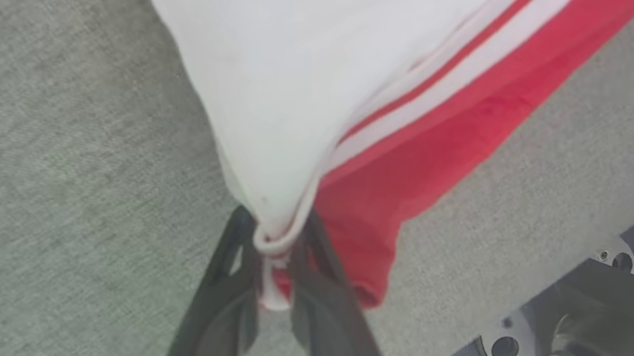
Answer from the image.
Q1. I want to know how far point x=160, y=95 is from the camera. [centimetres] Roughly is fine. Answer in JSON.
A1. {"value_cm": 12}

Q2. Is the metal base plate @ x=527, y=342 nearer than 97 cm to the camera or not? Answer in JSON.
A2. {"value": true}

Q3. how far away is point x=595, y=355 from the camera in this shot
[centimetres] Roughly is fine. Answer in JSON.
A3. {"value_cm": 35}

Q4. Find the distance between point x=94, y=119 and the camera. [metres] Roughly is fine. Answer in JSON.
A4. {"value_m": 0.12}

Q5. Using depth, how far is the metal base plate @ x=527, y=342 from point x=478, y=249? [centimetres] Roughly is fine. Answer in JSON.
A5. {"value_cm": 36}

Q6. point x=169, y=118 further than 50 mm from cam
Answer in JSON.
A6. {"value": true}

